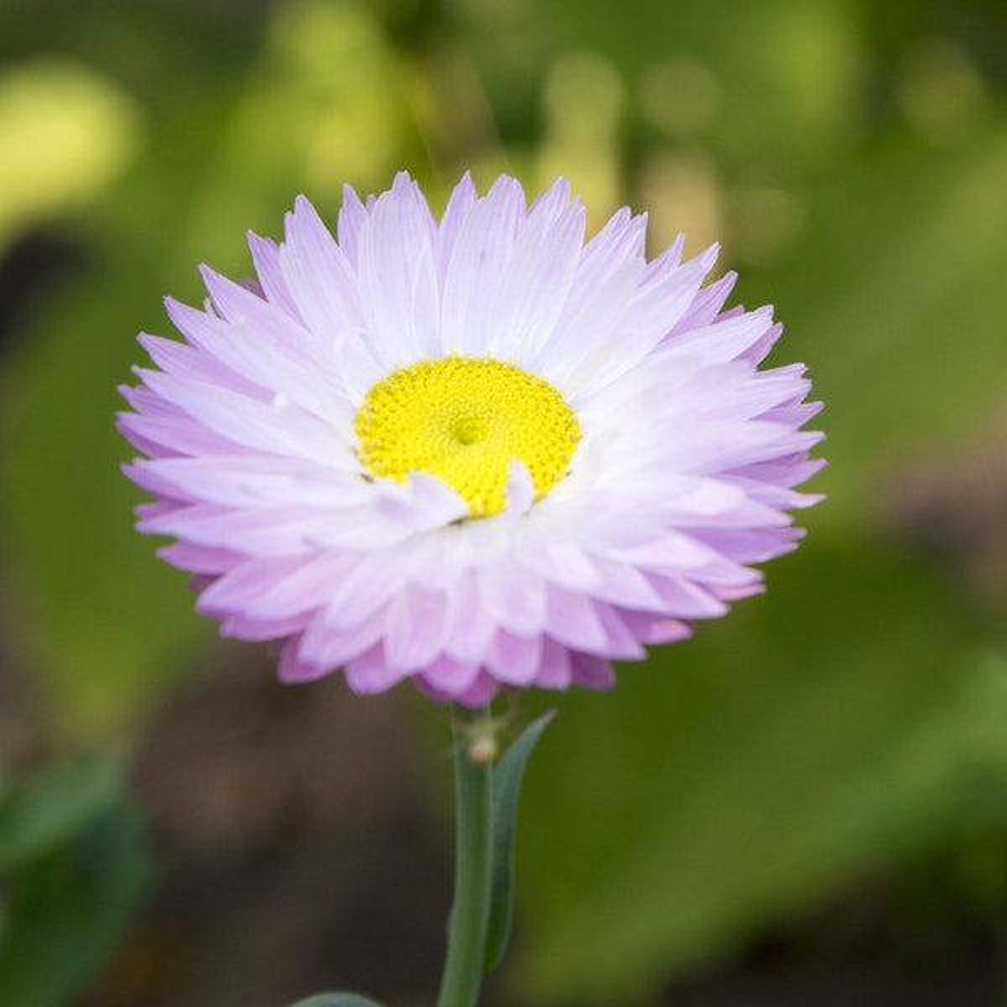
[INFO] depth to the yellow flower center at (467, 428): 5 inches
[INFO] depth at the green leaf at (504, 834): 6 inches
